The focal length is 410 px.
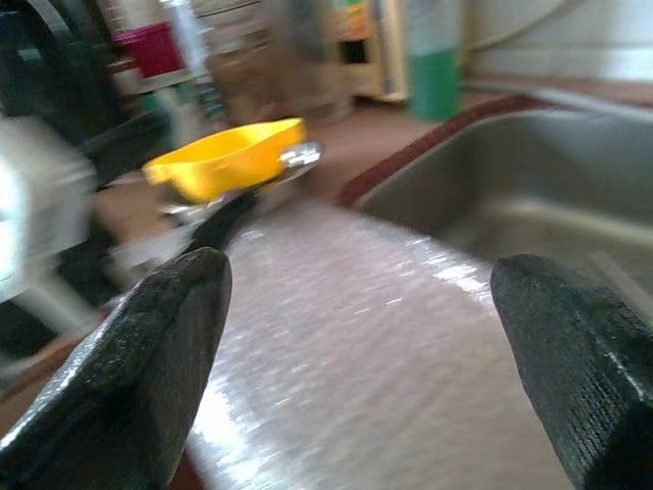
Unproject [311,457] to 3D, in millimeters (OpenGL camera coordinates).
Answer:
(-6, -97, -182)

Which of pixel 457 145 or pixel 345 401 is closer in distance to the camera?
pixel 345 401

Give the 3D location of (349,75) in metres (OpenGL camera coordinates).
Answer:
(0.032, 0.225, -0.559)

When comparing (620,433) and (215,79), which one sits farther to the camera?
(215,79)

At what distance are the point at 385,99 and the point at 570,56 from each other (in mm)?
231

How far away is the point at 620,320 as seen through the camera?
6.5 cm

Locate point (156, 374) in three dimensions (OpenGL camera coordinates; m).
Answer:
(-0.025, -0.020, -0.061)

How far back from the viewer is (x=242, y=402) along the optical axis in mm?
216

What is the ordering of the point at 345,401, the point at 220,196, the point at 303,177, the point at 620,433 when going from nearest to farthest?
the point at 620,433 < the point at 345,401 < the point at 220,196 < the point at 303,177

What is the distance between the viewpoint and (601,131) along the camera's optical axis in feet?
1.440

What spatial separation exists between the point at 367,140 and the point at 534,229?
0.242 m

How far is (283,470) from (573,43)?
1.843 ft

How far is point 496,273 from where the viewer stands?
0.100 m

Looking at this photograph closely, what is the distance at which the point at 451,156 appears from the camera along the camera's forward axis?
49.0cm

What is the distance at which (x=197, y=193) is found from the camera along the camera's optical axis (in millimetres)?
369

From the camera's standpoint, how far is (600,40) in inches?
18.61

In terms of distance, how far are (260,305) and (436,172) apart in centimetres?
29.8

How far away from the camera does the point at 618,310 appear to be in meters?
0.067

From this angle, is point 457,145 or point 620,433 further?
point 457,145

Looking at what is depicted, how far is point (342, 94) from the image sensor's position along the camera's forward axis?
56.4cm

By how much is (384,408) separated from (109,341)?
0.156 metres

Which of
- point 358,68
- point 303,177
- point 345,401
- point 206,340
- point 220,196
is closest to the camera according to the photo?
point 206,340

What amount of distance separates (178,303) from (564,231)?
53.9cm
